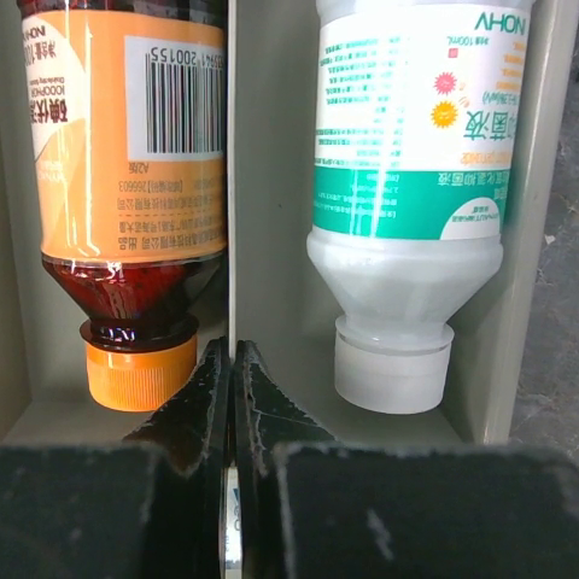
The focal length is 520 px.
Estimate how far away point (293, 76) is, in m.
0.146
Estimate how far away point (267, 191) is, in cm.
15.2
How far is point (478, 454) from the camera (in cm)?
3.4
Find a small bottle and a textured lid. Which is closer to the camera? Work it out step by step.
Small bottle: pixel (122, 54), depth ~ 10.2 cm
Textured lid: pixel (136, 380), depth ~ 12.4 cm
Comparison: 10.2 < 12.4
Closer to the camera: small bottle
